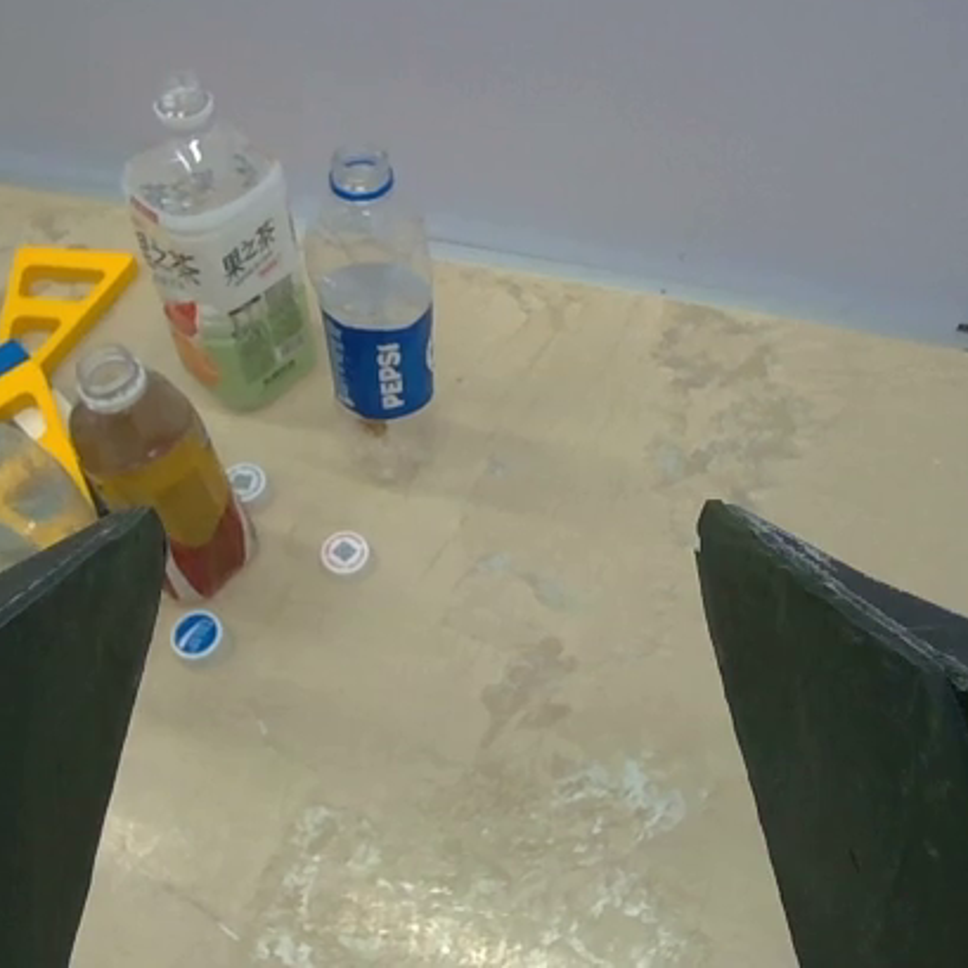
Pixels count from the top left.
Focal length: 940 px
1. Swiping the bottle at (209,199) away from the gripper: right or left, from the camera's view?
left
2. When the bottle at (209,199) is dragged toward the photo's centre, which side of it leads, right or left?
right
